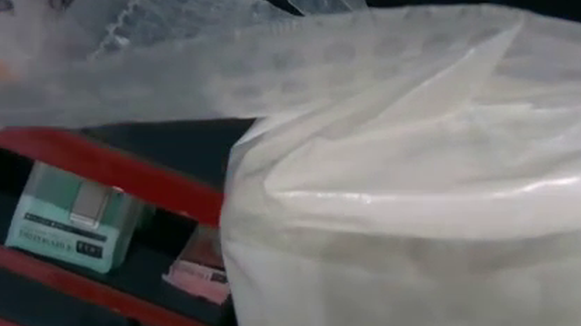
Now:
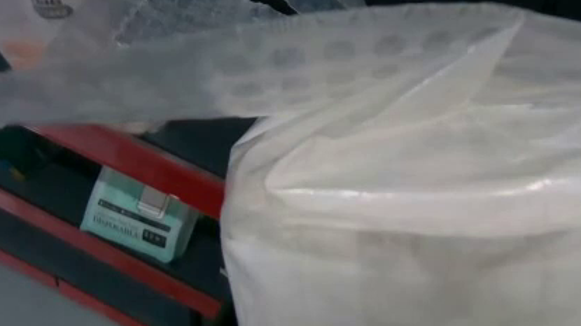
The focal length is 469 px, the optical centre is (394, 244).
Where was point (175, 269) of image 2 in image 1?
[115, 280]
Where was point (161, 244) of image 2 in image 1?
[97, 255]
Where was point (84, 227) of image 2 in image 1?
[10, 243]
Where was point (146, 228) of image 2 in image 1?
[79, 240]
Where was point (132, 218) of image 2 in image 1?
[63, 231]
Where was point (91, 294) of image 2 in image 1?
[16, 322]
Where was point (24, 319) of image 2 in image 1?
out of view
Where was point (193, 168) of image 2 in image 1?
[137, 160]
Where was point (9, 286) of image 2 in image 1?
out of view
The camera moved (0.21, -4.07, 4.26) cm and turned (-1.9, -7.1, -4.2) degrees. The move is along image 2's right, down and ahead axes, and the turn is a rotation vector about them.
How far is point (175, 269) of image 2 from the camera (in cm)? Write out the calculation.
Same point in image 1: (115, 280)
Lens distortion: small
With the camera's turn undone = (115, 280) rotated by (1.9, 7.1, 4.2) degrees = (188, 245)
Shift in y = 245 - 269 = -24 px
Pixels from centre = 245 - 244 = 1 px
Depth = (focal length * move down - pixels from centre * move ahead) / shift = (469 * (-4.07) - 1 * 4.26) / (-24) = (-1908.83 - 4.26) / (-24) = -1913.09 / (-24) = 79.7 cm
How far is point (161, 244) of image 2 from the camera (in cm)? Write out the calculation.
Same point in image 1: (97, 255)
Lens distortion: small
With the camera's turn undone = (97, 255) rotated by (1.9, 7.1, 4.2) degrees = (173, 221)
Shift in y = 221 - 244 = -23 px
Pixels from centre = 221 - 244 = -23 px
Depth = (focal length * move down - pixels from centre * move ahead) / shift = (469 * (-4.07) - (-23) * 4.26) / (-23) = (-1908.83 - (-97.98)) / (-23) = -1810.85 / (-23) = 78.7 cm
